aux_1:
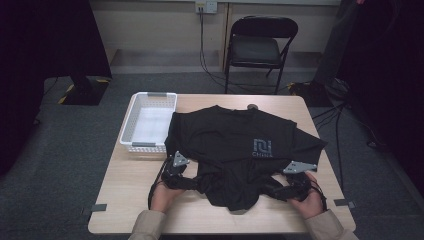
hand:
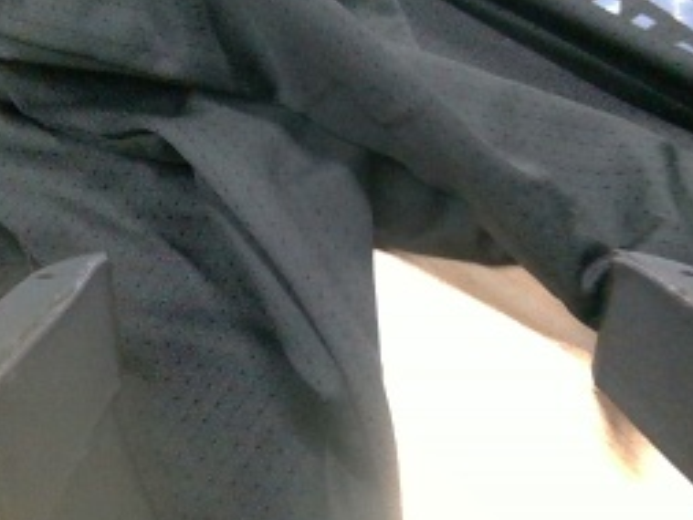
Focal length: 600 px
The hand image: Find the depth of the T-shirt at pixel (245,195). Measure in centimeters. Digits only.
10.1
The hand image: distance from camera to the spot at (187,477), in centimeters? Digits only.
9.5
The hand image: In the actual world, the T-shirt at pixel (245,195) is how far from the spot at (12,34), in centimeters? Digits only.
5.4
